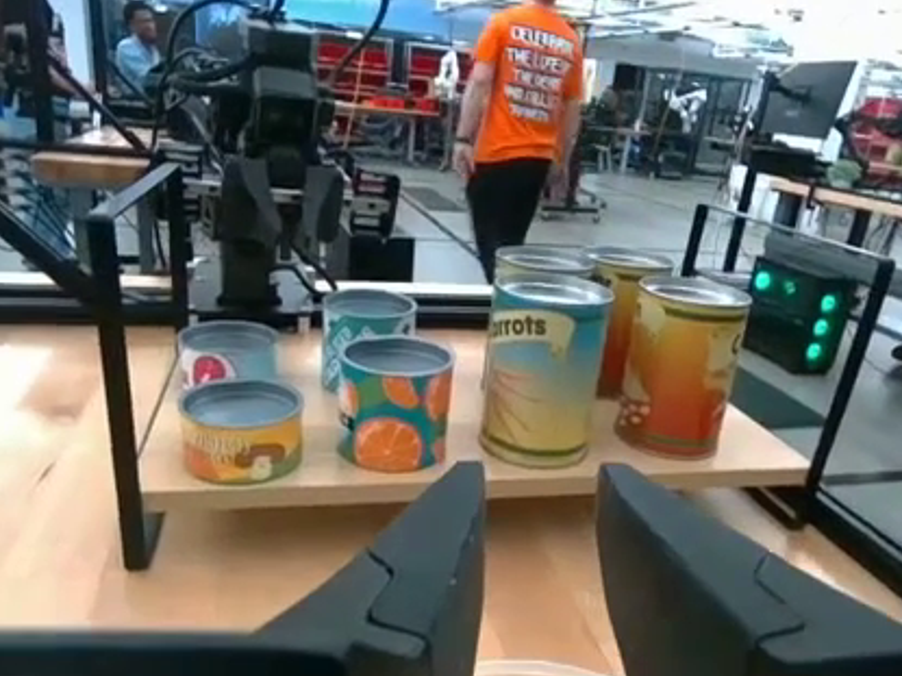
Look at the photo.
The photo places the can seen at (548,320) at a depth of 377 mm.
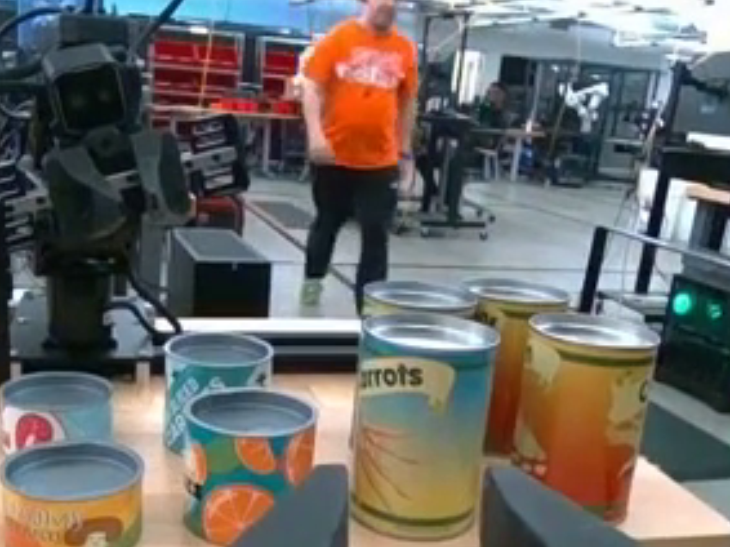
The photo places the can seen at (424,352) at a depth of 386 mm.
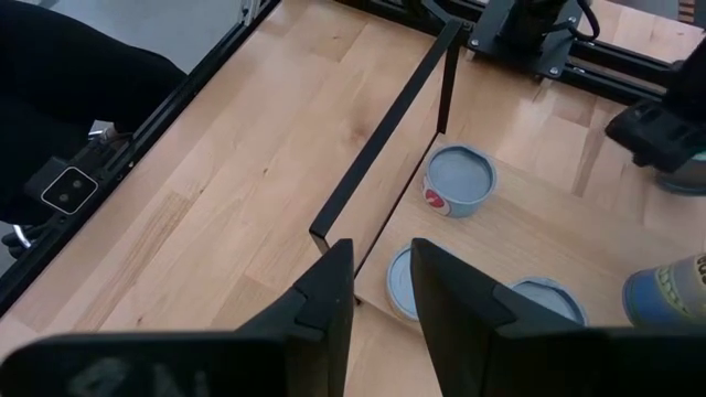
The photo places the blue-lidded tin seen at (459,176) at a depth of 334 mm.
